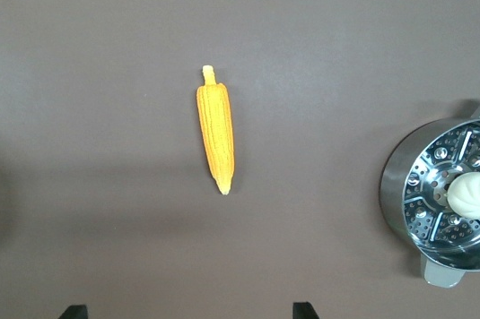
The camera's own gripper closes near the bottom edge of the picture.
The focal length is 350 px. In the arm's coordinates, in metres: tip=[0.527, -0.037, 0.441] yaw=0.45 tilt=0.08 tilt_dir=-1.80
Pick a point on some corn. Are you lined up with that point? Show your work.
Corn: pixel (213, 104)
Going straight down, the gripper lands at: (217, 174)
Offset right in the image ≈ -0.004 m
Offset up in the image ≈ 0.110 m
Image right, in the arm's axes = (cos(yaw), sin(yaw)) = (cos(0.45), sin(0.45)) = (0.900, 0.435)
Image up, in the arm's axes = (-sin(yaw), cos(yaw)) = (-0.435, 0.900)
Move = offset right × image right + offset up × image up = -0.004 × (0.900, 0.435) + 0.110 × (-0.435, 0.900) = (-0.051, 0.097) m
Target = tip + move = (0.527, -0.037) + (-0.051, 0.097) = (0.476, 0.060) m
Length of the move = √((-0.051)² + 0.097²) = 0.110 m
Lined up (within 0.02 m)? 0.110 ≥ 0.02, so no
